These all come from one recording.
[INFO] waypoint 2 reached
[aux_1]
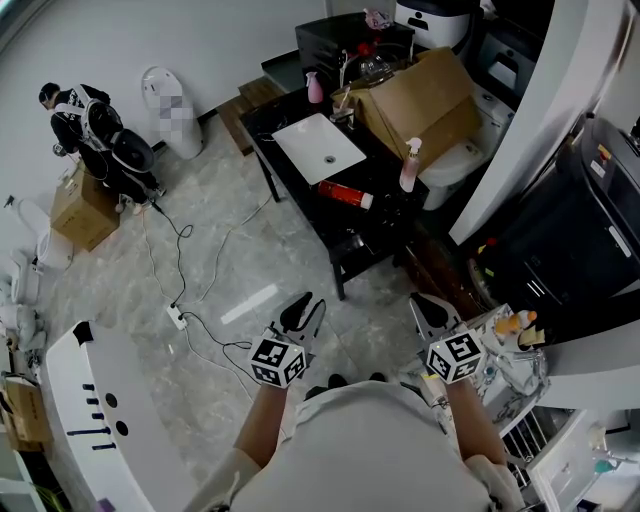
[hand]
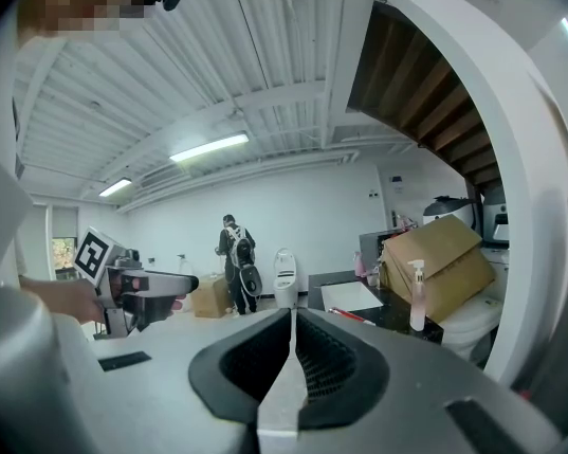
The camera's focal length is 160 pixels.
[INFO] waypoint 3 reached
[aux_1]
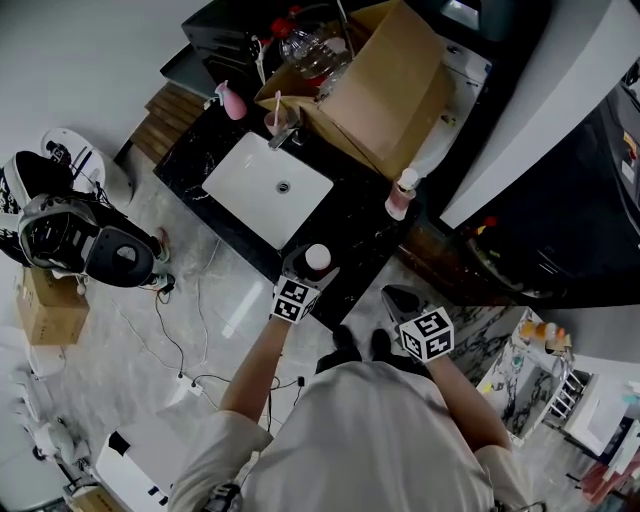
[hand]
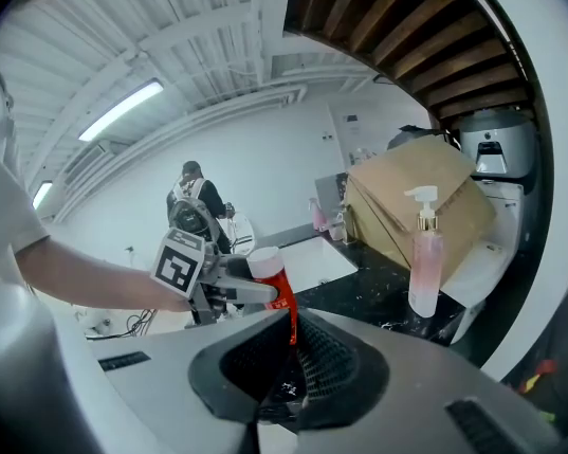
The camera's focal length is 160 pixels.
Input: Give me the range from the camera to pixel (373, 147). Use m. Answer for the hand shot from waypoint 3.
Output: 2.72 m
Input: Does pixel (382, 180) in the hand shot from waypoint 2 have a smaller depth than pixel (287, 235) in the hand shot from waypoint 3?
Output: no
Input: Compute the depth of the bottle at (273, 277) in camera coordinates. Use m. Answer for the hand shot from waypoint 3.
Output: 0.25 m
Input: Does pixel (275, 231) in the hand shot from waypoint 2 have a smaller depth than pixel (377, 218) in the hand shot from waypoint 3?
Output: no
